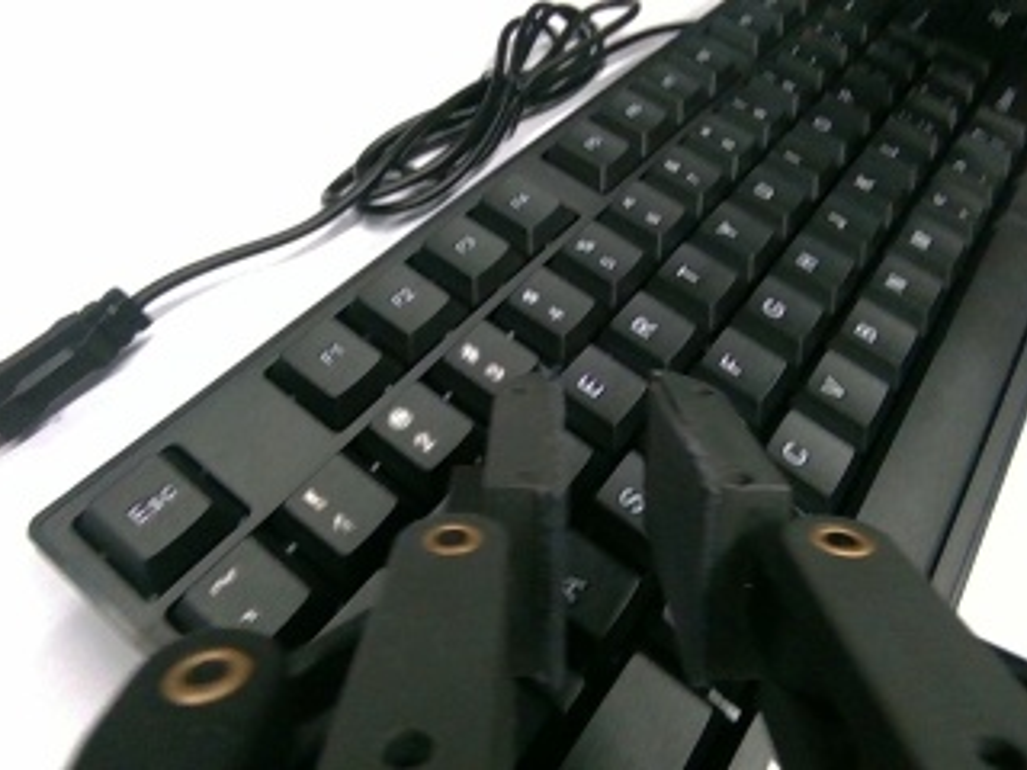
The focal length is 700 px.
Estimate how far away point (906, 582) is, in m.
0.062
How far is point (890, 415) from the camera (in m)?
0.144
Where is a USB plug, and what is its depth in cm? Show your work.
Pixel: (33, 380)
Edge pixels: (9, 357), (46, 413)
Size in the image = √((46 − 9)² + (413 − 357)²) = 67 px
Physical size ≈ 1.3 cm
Distance from the camera = focal length × physical size ÷ size in the image = 700 × 1.3 ÷ 67 = 13.6 cm
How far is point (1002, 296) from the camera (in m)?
0.163
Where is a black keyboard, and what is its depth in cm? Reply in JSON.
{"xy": [791, 226], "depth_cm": 16.8}
